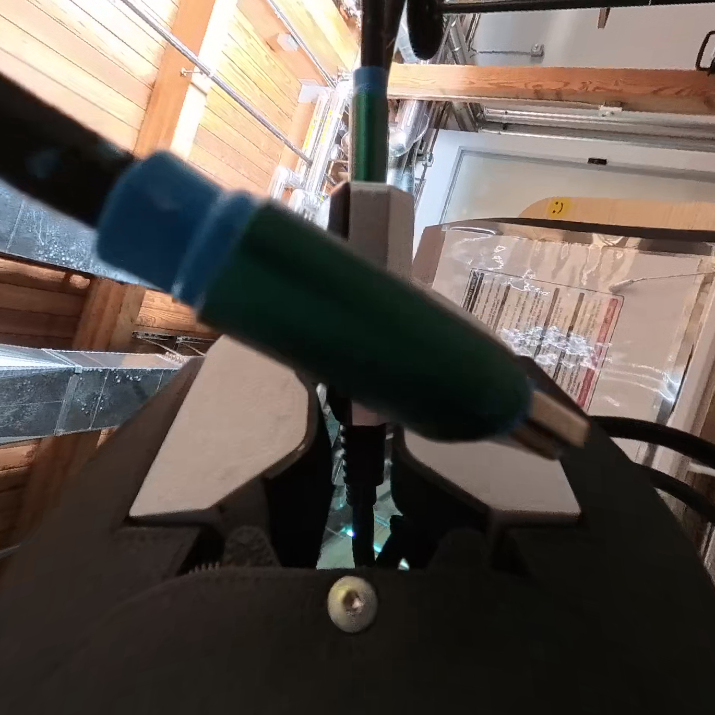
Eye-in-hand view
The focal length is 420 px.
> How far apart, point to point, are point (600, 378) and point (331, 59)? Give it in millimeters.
Approximately 3321 millimeters.
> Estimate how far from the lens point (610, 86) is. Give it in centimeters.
Approximately 236.9 centimeters.
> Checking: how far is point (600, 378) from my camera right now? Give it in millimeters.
Approximately 423 millimeters.
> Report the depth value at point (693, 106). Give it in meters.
Approximately 2.254 meters.
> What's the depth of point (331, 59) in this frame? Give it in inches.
Approximately 112.3 inches.
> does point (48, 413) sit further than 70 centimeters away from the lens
Yes.
